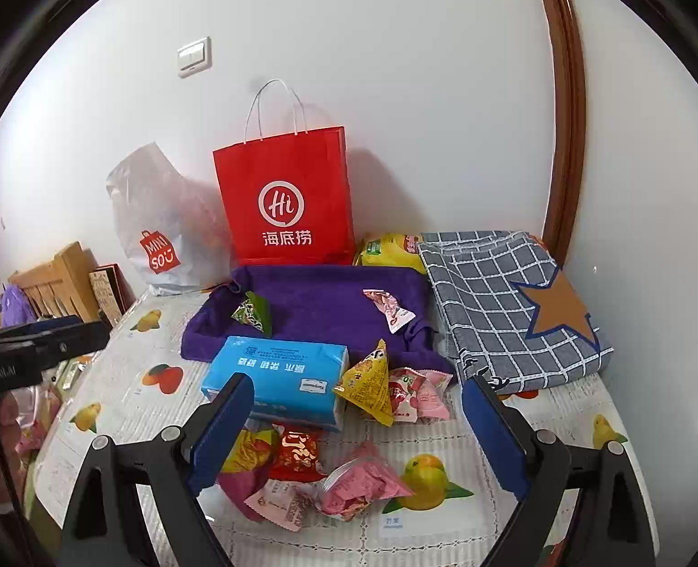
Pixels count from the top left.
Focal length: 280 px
In camera coordinates, the pink wrapped snack near (361,486) has a depth of eighteen centimetres.
The vector from the yellow triangular snack near (367,384) to the purple towel near (324,301) has a length of twenty-three centimetres.
The camera depth at the blue tissue box near (279,378) is twenty-seven centimetres.
For the spot at pixel (352,425) versus the pink bear snack bar near (390,309), closer to the camera is the spot at pixel (352,425).
